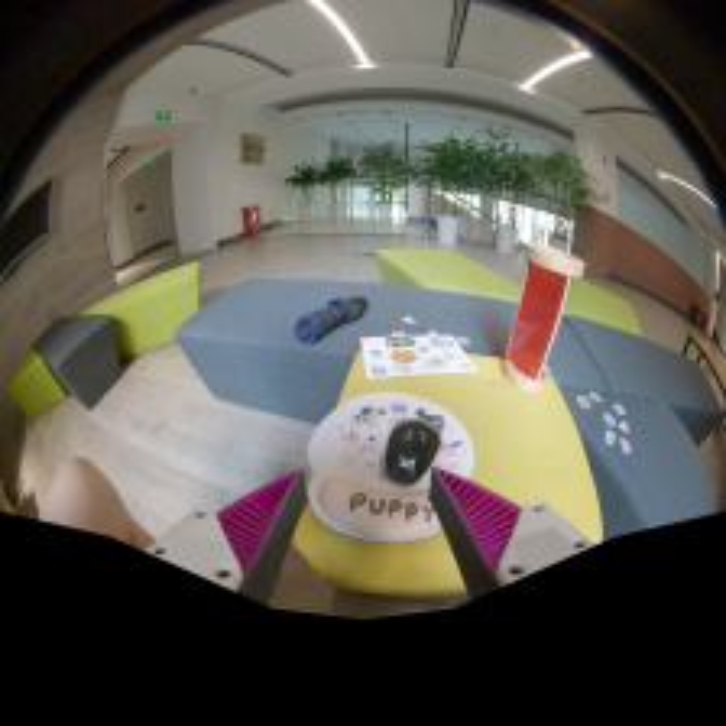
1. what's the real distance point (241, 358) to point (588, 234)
Approx. 201.2 in
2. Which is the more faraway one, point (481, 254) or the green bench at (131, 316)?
Point (481, 254)
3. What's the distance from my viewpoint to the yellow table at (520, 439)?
Approx. 14.7 in
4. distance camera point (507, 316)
Approx. 32.5 in
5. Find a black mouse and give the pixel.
(413, 452)
